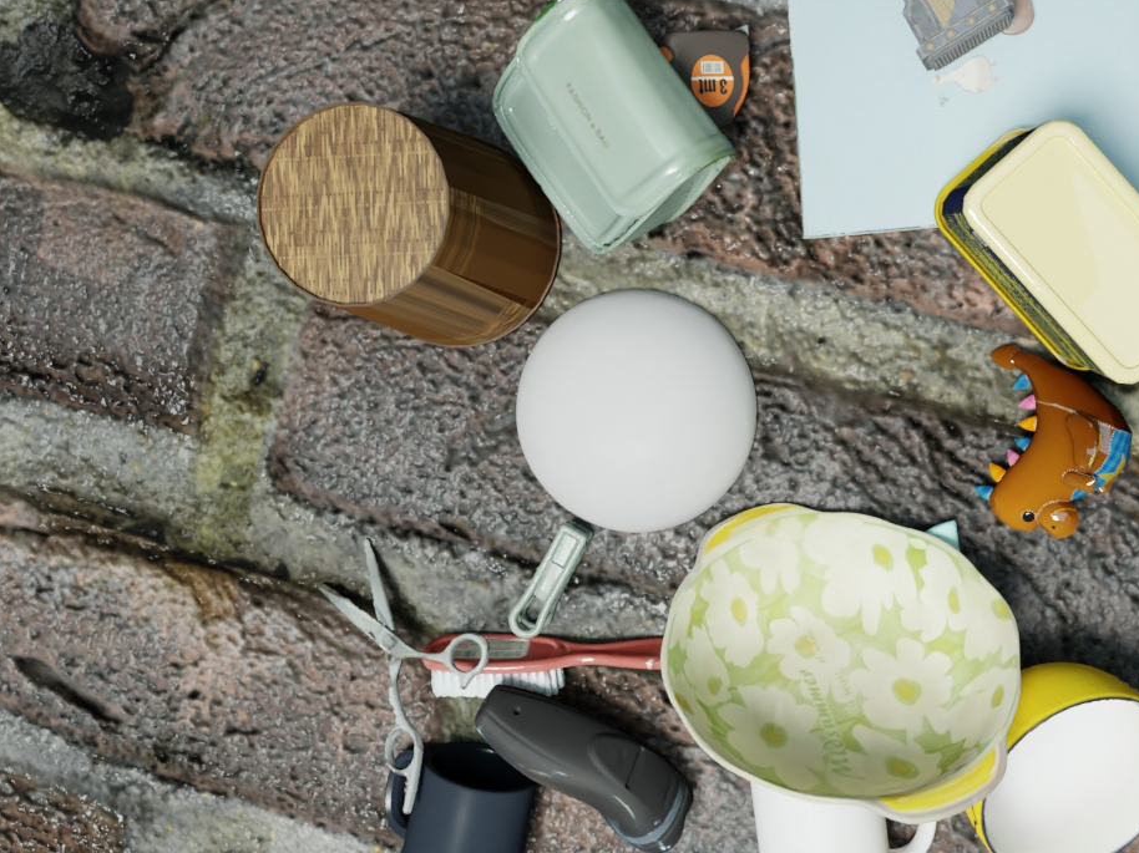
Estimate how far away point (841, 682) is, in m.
0.596
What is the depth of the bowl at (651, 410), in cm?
68.3
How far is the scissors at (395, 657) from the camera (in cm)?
69.7
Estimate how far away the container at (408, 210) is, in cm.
63.7
